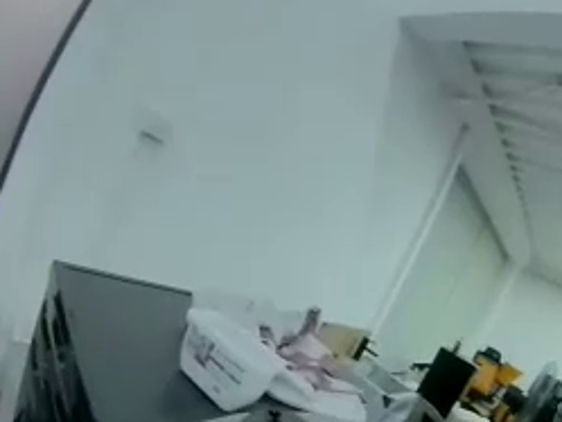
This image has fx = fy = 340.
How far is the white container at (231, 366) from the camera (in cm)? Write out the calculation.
True span ~ 14.9 cm
Edges: (188, 325), (263, 394)
Apparent span = sqrt((263 - 188)**2 + (394 - 325)**2) = 102 px
Distance = focal length * true span / apparent span = 340 * 14.9 / 102 = 49.7 cm
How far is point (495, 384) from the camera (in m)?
4.817
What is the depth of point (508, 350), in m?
4.626
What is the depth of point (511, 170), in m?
2.817
